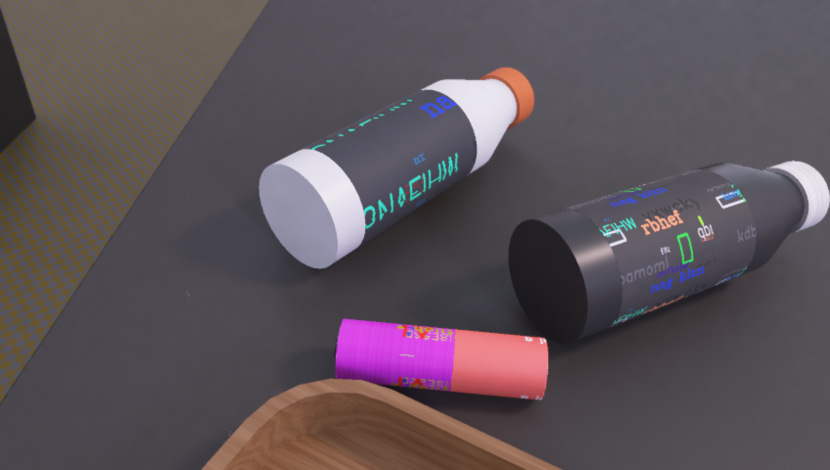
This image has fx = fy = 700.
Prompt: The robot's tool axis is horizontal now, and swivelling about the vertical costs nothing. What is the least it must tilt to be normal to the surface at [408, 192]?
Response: Roughly 7 deg

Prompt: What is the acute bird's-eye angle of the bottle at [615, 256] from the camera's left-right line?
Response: Roughly 28 deg

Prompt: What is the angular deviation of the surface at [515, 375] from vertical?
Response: Roughly 32 deg

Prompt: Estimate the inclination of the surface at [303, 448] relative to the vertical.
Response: Roughly 90 deg

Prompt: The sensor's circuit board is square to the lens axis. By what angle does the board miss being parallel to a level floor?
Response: Roughly 51 deg

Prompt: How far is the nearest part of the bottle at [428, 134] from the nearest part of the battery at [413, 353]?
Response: Roughly 33mm

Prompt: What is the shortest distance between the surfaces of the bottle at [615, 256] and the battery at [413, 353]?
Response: Roughly 11mm

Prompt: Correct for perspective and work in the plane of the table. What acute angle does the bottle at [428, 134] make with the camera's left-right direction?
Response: Roughly 49 deg

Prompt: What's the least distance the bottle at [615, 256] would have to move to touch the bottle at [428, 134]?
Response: Roughly 48mm

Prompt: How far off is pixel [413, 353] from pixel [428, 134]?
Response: Roughly 105mm

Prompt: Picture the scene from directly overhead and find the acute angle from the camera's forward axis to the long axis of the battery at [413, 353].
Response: Roughly 88 deg

